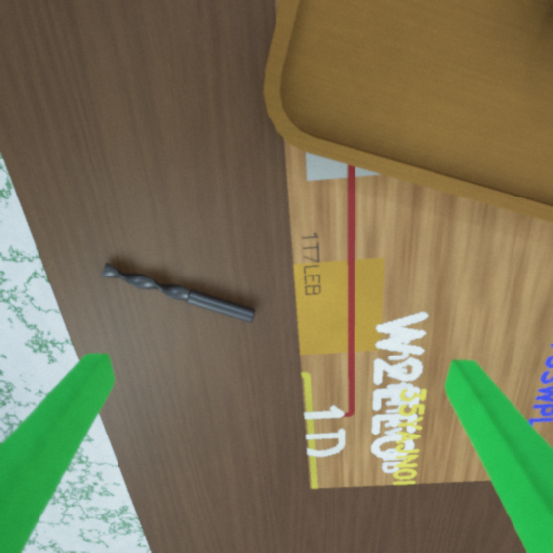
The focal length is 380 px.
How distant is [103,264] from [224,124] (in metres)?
0.081

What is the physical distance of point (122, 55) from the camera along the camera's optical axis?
0.132 m

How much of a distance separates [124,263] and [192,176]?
50 millimetres

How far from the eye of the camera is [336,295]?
0.567 feet

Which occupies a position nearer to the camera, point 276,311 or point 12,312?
point 276,311

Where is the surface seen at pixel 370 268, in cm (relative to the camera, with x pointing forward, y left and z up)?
(16.6, -4.1, 0.4)

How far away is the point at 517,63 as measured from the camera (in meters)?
0.128

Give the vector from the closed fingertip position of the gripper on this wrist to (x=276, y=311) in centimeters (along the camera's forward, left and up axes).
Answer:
(8.7, 0.1, 0.6)

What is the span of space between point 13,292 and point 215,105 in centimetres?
101.7

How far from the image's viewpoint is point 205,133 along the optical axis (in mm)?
143

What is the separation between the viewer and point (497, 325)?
179 millimetres

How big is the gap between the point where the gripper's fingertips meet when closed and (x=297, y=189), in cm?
8.3

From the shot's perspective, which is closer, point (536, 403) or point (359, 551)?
point (536, 403)

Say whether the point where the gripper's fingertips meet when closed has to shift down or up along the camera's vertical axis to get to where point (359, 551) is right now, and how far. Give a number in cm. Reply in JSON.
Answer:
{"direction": "down", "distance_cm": 16.8}

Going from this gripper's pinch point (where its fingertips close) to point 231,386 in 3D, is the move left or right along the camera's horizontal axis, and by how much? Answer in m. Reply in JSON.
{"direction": "left", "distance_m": 0.024}

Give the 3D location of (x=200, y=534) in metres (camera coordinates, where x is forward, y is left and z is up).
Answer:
(0.259, 0.051, -0.174)

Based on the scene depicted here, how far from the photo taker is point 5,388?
1079 millimetres

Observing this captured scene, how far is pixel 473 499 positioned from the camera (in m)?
0.238

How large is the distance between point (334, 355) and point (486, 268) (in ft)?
0.259

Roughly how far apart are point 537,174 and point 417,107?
54mm

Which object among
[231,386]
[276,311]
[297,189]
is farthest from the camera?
[231,386]

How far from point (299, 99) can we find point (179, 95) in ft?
0.142

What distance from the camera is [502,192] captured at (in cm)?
14.1

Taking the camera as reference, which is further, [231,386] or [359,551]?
[359,551]

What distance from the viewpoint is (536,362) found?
0.189 metres

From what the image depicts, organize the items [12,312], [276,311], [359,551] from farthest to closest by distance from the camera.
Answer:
1. [12,312]
2. [359,551]
3. [276,311]

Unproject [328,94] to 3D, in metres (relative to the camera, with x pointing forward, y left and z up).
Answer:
(0.133, -0.018, 0.063)
